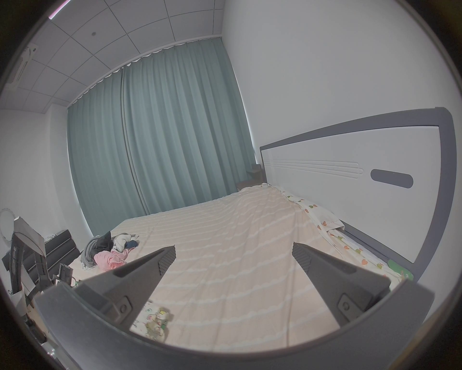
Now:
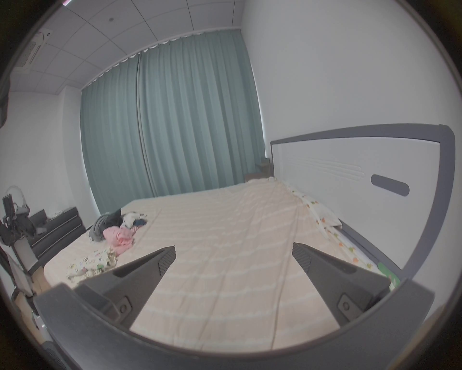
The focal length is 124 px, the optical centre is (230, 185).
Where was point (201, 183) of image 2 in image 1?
[192, 196]
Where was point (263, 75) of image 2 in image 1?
[246, 81]
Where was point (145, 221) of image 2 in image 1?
[137, 242]
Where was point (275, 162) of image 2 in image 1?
[266, 168]
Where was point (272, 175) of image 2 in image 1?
[265, 181]
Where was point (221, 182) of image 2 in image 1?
[214, 193]
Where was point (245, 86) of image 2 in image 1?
[229, 94]
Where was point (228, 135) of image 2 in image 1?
[216, 144]
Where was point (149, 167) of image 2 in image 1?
[139, 184]
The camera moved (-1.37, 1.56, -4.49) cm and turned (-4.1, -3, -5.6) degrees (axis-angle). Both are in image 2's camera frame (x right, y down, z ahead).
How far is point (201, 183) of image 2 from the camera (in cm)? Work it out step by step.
Same point in image 1: (192, 196)
Lens distortion: small
With the camera's turn undone = (192, 196) rotated by (4.1, 3, 5.6) degrees = (199, 184)
Disparity in x = 199 - 201 = -2 px, too small to triangulate
Estimated depth ≈ 175.7 cm
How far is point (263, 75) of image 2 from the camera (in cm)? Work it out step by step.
Same point in image 1: (246, 81)
Lens distortion: too large to triangulate
Estimated depth ≈ 113.3 cm
